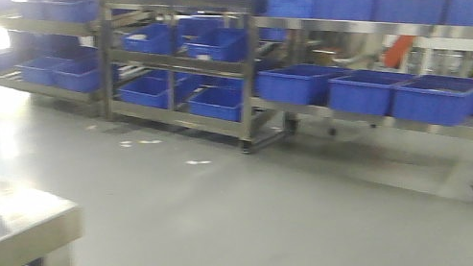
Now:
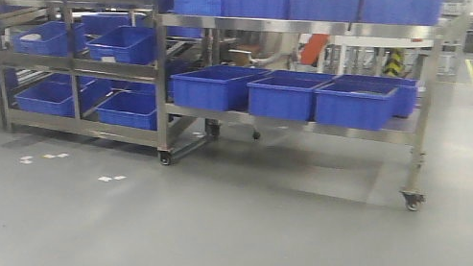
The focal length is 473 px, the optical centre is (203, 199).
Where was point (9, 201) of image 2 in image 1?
[111, 175]
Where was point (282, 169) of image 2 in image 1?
[357, 163]
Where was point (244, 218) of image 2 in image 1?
[316, 202]
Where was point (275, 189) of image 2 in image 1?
[349, 180]
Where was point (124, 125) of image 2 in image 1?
[211, 116]
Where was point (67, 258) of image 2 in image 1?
[160, 223]
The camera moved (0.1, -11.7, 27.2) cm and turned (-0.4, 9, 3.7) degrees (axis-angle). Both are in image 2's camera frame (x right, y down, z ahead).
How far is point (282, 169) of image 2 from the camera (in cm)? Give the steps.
Same point in image 1: (357, 163)
Lens distortion: small
Without the rotation = (357, 163) rotated by (0.4, -9, -3.7) degrees = (276, 154)
Shift in y = 154 - 169 = -15 px
Pixels from centre = 154 - 199 = -45 px
Depth = (focal length * move down - pixels from centre * move ahead) / shift = (473 * (-11.7) - (-45) * 27.2) / (-15) = (-5534.1 - (-1224)) / (-15) = -4310.1 / (-15) = 287.3 cm
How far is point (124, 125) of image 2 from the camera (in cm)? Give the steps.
Same point in image 1: (211, 116)
Lens distortion: small
Without the rotation = (211, 116) rotated by (0.4, -9, -3.7) degrees = (131, 114)
Shift in y = 114 - 125 = -11 px
Pixels from centre = 114 - 199 = -85 px
Depth = (focal length * move down - pixels from centre * move ahead) / shift = (473 * (-11.7) - (-85) * 27.2) / (-11) = (-5534.1 - (-2312)) / (-11) = -3222.1 / (-11) = 292.9 cm
